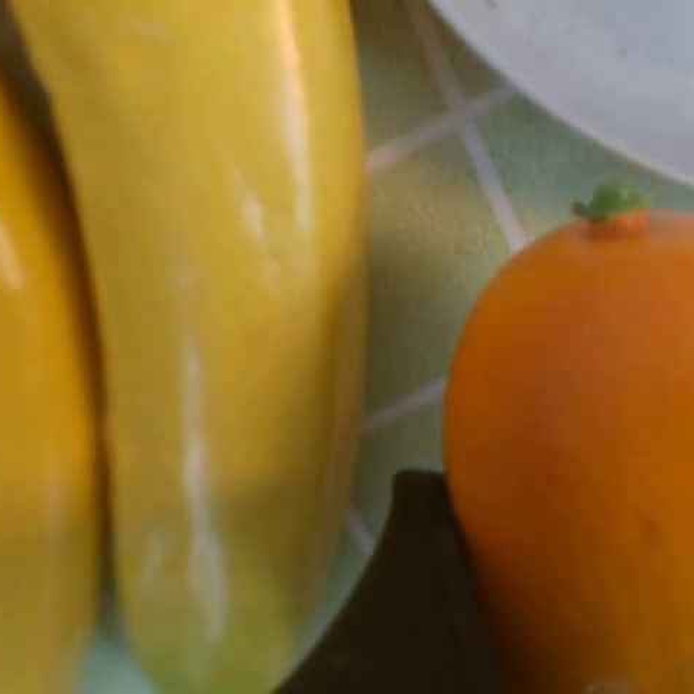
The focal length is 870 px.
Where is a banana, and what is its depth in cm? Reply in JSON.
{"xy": [207, 116], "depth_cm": 9.4}
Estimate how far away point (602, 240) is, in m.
0.089
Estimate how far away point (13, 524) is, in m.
0.115
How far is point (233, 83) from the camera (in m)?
0.093
